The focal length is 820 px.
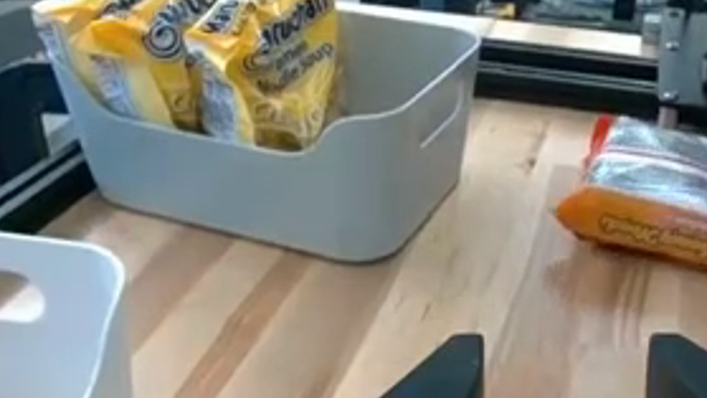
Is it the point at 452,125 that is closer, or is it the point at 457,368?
the point at 457,368

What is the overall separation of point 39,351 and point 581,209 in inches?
9.83

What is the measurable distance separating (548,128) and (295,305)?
0.244 meters

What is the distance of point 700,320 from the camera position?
35.7 cm

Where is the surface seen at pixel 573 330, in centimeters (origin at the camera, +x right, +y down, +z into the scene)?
(9.9, 5.9, 35.5)

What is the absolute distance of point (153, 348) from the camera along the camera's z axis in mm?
361

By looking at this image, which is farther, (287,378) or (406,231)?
(406,231)

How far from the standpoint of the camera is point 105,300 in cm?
28.0

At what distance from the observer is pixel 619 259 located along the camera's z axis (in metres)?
0.403

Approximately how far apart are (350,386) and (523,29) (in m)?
0.467

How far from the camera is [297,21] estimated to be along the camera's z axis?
17.76 inches

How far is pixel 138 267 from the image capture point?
416 mm

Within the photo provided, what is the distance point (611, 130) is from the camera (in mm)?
457

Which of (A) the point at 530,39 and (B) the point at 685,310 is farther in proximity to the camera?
(A) the point at 530,39

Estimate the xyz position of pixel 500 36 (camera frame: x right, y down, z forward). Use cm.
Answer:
(12.7, -13.9, 69.7)

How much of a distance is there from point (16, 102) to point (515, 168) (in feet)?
0.978

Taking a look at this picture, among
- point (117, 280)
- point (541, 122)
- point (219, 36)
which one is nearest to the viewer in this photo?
point (117, 280)

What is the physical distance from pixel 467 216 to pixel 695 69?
0.792 feet

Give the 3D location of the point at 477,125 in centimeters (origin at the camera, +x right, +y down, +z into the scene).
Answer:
(8.5, -4.9, 55.0)

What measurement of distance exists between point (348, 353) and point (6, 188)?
21.2 centimetres

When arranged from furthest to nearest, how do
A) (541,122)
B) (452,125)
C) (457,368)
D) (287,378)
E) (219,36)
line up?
(541,122), (452,125), (219,36), (287,378), (457,368)

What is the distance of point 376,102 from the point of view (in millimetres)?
512

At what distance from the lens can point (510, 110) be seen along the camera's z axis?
57.0 cm
